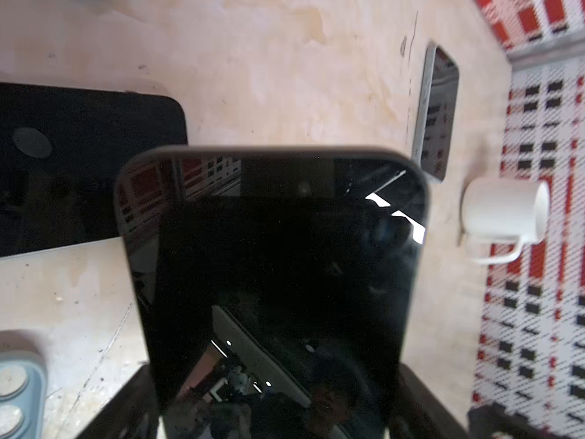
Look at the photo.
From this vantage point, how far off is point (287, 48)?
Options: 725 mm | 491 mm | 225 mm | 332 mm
225 mm
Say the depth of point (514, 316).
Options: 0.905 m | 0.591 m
0.591 m
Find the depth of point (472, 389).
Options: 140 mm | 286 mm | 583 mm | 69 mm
583 mm
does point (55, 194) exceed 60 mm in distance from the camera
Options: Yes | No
Yes
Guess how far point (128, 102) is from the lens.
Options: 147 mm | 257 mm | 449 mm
147 mm
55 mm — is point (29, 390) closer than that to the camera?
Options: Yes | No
No
